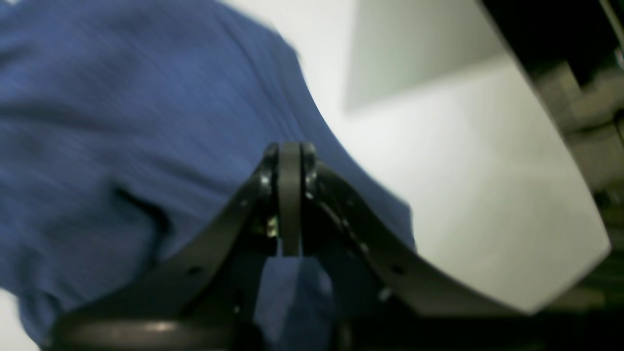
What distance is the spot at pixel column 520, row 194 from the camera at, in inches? 9.0 inches
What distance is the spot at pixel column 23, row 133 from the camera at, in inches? 8.1 inches
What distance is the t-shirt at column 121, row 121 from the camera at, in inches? 8.5 inches
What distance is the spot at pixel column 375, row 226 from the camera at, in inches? 2.9 inches
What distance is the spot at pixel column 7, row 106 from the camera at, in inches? 7.9 inches
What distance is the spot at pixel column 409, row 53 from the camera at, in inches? 9.6 inches
